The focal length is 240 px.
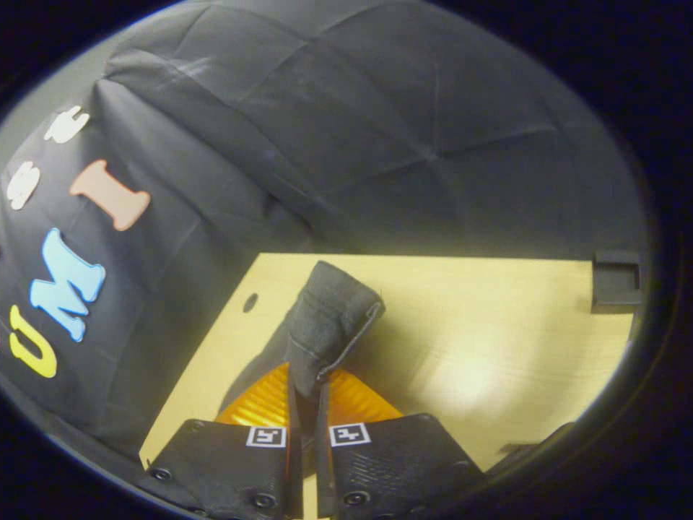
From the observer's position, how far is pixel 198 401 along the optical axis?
13.12 inches

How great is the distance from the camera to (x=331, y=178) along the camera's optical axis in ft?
1.91

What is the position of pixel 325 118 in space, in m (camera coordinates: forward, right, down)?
(0.435, -0.031, -0.365)

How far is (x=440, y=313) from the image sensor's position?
0.21 metres

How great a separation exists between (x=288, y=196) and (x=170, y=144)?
1.637 ft

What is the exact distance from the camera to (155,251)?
544mm

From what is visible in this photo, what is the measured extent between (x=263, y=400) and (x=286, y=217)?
804 mm

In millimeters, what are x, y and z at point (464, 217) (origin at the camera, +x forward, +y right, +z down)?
(490, 284, -112)

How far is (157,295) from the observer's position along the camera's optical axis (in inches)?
21.39

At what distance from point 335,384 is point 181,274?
0.72 metres

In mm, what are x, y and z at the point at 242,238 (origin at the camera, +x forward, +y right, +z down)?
(739, -360, -87)

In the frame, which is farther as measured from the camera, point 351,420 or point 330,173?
point 330,173

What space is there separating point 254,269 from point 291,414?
607 millimetres

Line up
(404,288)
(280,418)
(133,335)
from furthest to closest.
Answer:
(133,335)
(404,288)
(280,418)

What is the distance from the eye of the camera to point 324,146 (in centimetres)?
50.4

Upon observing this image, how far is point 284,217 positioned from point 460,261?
70.7 cm

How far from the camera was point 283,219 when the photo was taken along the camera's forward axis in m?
0.82

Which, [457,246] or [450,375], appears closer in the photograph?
[450,375]

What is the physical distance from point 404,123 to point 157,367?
1065 millimetres

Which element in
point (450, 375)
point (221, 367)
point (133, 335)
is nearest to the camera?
point (450, 375)

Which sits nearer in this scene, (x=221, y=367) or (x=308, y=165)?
(x=221, y=367)

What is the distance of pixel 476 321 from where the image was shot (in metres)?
0.18

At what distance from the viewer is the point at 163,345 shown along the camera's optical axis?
0.54 meters
